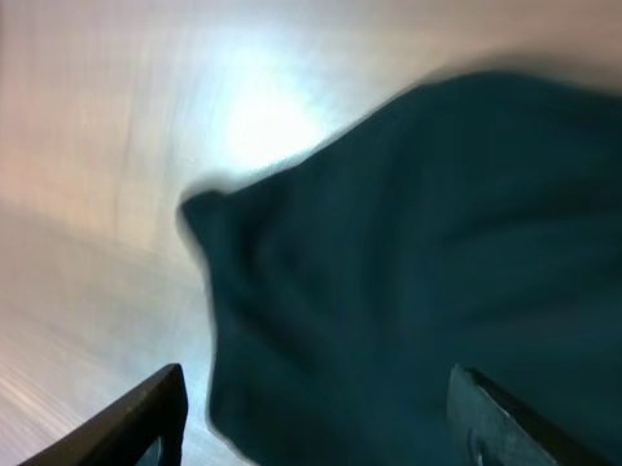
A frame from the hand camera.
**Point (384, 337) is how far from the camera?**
I'd say 19.5 cm.

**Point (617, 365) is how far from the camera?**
I'd say 15.3 cm.

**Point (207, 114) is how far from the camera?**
I'd say 24.3 cm.

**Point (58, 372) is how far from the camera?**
I'd say 30.4 cm.

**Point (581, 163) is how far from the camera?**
I'd say 15.8 cm.

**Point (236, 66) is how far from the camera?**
I'd say 23.4 cm.

